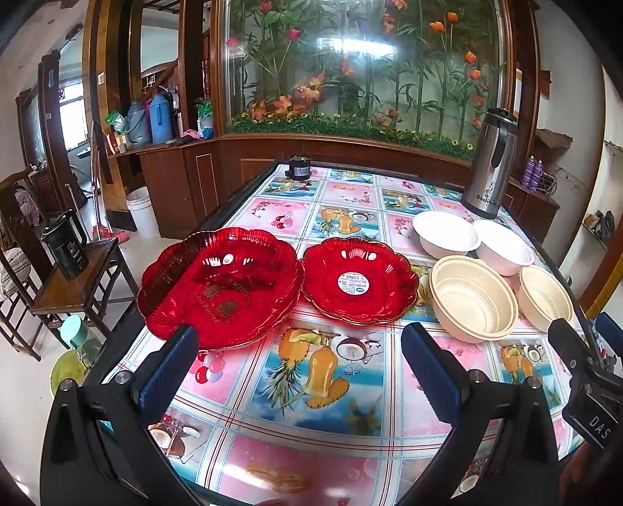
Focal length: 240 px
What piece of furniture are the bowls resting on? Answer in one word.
Table
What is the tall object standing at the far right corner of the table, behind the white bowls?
A silver and black thermos flask
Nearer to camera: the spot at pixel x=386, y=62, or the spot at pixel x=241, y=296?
the spot at pixel x=241, y=296
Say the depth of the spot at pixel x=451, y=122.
1.084 m
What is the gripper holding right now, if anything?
The gripper isn't holding anything.
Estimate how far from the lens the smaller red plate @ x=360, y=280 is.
0.328 m
